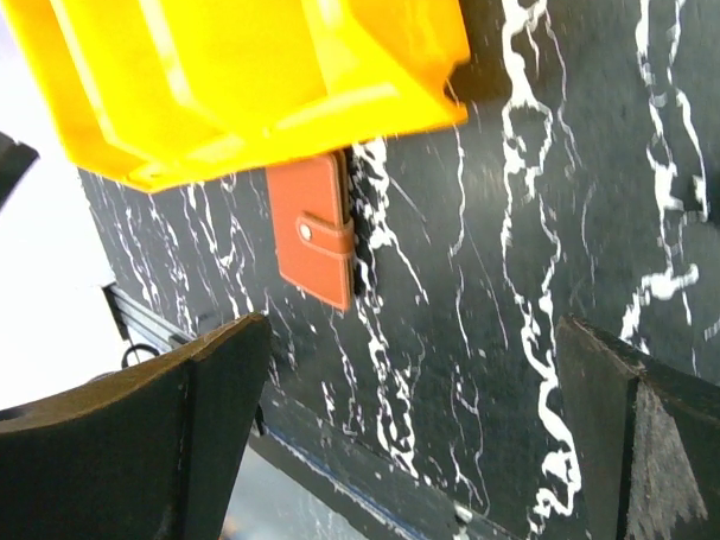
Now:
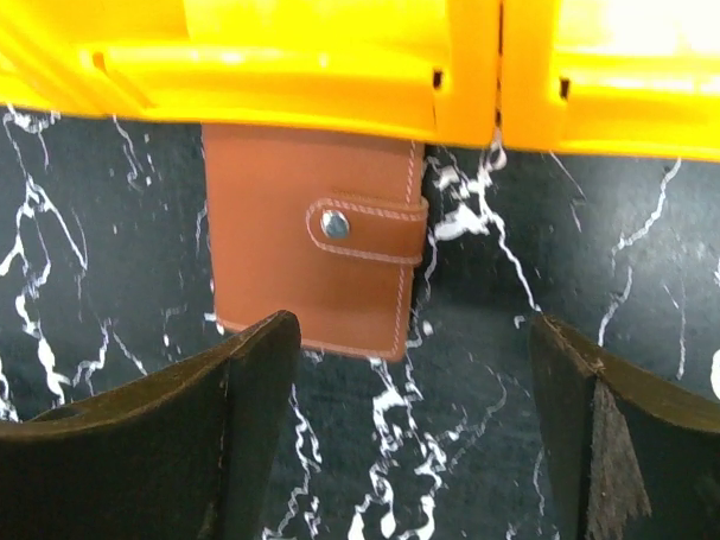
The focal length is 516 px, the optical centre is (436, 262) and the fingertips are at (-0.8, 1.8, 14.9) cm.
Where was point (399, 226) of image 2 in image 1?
[332, 236]
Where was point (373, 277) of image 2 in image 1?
[329, 263]
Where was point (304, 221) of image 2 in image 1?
[296, 230]
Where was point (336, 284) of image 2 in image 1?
[316, 265]
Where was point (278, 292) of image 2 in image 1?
[299, 270]
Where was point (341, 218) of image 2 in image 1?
[307, 229]
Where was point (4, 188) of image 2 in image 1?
[225, 219]
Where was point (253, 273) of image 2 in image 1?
[290, 259]
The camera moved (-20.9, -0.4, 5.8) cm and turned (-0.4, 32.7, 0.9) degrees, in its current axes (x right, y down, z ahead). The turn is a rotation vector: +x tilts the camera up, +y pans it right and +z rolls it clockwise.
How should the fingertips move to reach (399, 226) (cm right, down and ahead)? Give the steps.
Match in image 1: (332, 236)
Lens distortion: small
With the camera's turn undone = (332, 236) rotated by (0.4, -32.7, -0.9) degrees = (-65, 227)
Disparity in x = -65 - 399 = -464 px
Pixels from centre = -65 - 436 = -501 px
Depth = (focal length · move right - pixels from centre · move ahead) / disparity = (516 · (-20.9) - (-501) · 5.8) / (-464) = (-10784.4 - (-2905.8)) / (-464) = -7878.6 / (-464) = 17.0 cm
Right of the camera = (x - centre x) · depth / focal length = (399 - 436) · 17.0 / 516 = -1.2 cm
Down from the camera = (y - centre y) · depth / focal length = (226 - 262) · 17.0 / 516 = -1.2 cm
From the fingertips = (right, down, depth) - fingertips = (-1.2, -1.2, 17.0) - (-0.8, 1.8, 14.9) = (-0.4, -3.0, 2.1) cm
Between the fingers? no
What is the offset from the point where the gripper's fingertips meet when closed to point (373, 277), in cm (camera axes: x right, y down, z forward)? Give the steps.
Match in image 1: (329, 263)
Lens distortion: small
With the camera's turn undone = (329, 263) rotated by (0.4, -32.7, -0.9) degrees = (-70, 264)
Disparity in x = -70 - 373 = -443 px
Pixels from centre = -70 - 436 = -506 px
Depth = (focal length · move right - pixels from centre · move ahead) / disparity = (516 · (-20.9) - (-506) · 5.8) / (-443) = (-10784.4 - (-2934.8)) / (-443) = -7849.6 / (-443) = 17.7 cm
Right of the camera = (x - centre x) · depth / focal length = (373 - 436) · 17.7 / 516 = -2.2 cm
Down from the camera = (y - centre y) · depth / focal length = (277 - 262) · 17.7 / 516 = 0.5 cm
From the fingertips = (right, down, depth) - fingertips = (-2.2, 0.5, 17.7) - (-0.8, 1.8, 14.9) = (-1.4, -1.3, 2.8) cm
Between the fingers? no
